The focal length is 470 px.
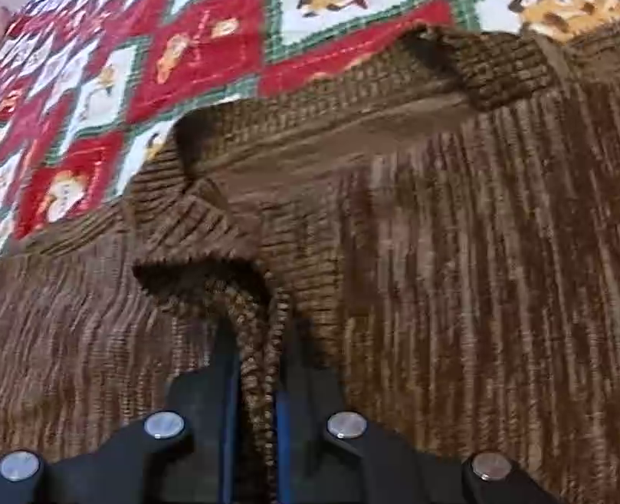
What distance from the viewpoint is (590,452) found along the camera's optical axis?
79 millimetres

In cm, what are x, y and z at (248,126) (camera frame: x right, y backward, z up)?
(-2.5, -19.2, 5.3)

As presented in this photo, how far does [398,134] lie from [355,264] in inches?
1.84

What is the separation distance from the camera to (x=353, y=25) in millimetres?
199

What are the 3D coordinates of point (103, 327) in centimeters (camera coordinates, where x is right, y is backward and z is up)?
(-8.1, -17.2, -3.1)

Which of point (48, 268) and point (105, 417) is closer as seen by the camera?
point (105, 417)

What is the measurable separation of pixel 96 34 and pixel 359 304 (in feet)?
1.409

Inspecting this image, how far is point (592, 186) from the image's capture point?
10.1 cm

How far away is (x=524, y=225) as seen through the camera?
0.358 feet

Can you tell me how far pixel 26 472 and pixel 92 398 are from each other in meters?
0.106

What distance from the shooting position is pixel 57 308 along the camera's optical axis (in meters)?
0.191

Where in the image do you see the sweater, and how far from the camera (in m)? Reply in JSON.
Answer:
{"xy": [609, 305], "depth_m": 0.090}

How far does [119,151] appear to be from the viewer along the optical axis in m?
0.251

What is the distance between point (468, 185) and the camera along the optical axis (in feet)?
0.402

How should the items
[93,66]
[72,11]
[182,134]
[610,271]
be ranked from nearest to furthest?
[610,271], [182,134], [93,66], [72,11]

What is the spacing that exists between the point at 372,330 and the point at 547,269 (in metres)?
0.048

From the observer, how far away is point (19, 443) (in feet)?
0.524
